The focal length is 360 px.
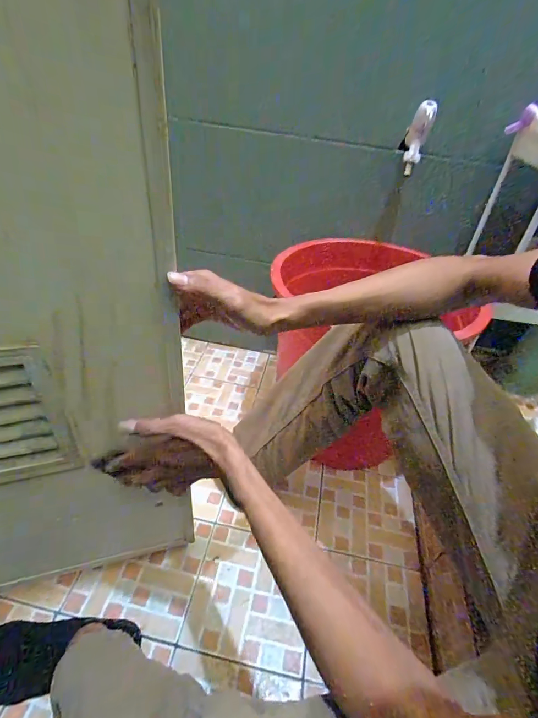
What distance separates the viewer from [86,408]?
39.7 centimetres

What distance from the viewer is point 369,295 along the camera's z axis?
0.421 metres

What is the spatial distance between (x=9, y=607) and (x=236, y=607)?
371mm

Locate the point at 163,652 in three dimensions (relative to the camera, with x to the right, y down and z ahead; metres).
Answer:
(-0.168, 0.466, 0.580)

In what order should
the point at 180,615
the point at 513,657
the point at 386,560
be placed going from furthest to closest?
the point at 386,560 → the point at 180,615 → the point at 513,657

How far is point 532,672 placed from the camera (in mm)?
299

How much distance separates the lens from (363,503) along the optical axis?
82.0cm

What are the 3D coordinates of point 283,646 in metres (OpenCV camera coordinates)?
(0.024, 0.476, 0.603)

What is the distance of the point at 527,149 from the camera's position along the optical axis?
704mm

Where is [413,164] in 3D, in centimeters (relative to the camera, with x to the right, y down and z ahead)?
(30.1, -40.4, 75.7)

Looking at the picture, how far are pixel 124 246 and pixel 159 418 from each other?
0.186m

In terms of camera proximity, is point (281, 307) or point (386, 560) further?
point (386, 560)

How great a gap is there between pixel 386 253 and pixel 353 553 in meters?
0.699

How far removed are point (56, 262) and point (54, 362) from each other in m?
0.096

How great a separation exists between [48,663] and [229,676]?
0.274 metres

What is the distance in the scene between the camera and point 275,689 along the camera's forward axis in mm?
554

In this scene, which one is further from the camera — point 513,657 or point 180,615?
point 180,615

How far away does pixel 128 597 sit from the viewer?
0.632 metres

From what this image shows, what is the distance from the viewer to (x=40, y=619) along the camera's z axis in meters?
0.584

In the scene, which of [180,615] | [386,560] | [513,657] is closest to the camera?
[513,657]

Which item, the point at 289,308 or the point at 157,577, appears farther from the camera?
the point at 157,577

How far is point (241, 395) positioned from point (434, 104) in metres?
0.788

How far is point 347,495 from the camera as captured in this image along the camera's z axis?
836 millimetres
